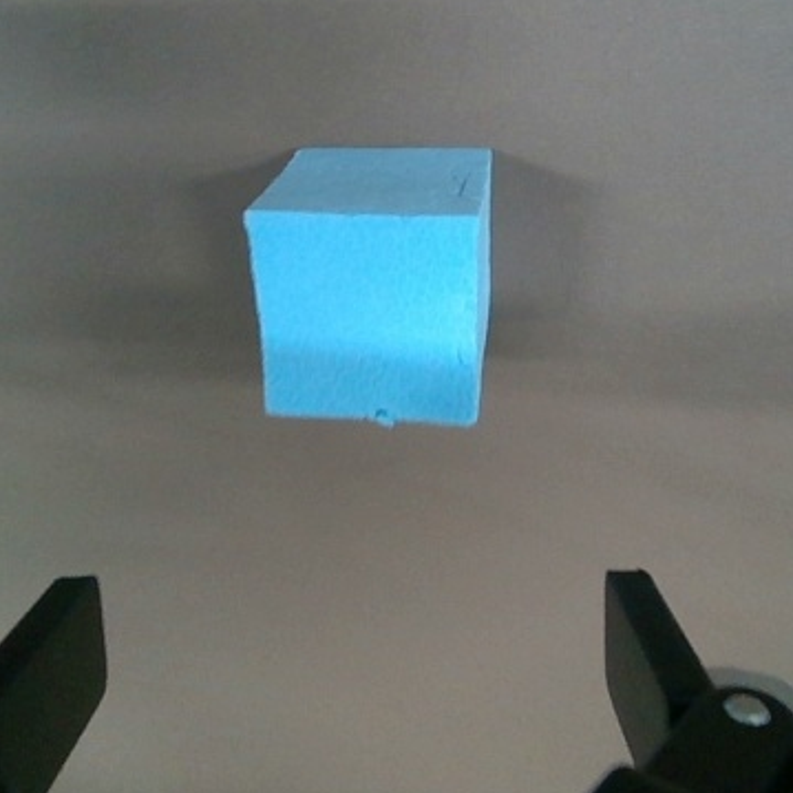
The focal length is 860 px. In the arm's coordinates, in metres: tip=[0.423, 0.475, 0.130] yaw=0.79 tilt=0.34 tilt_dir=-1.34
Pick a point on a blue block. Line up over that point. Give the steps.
Blue block: pixel (369, 237)
Going straight down, the gripper lands at: (419, 391)
Offset right in the picture ≈ -0.013 m
Offset up in the picture ≈ 0.045 m
Picture right, in the arm's axes = (cos(yaw), sin(yaw)) = (cos(0.79), sin(0.79)) = (0.704, 0.710)
Picture up, in the arm's axes = (-sin(yaw), cos(yaw)) = (-0.710, 0.704)
Move = offset right × picture right + offset up × picture up = -0.013 × (0.704, 0.710) + 0.045 × (-0.710, 0.704) = (-0.041, 0.022) m
Target = tip + move = (0.423, 0.475) + (-0.041, 0.022) = (0.382, 0.497) m
Length of the move = √((-0.041)² + 0.022²) = 0.047 m
Lined up already (within 0.02 m)? 0.047 ≥ 0.02, so no
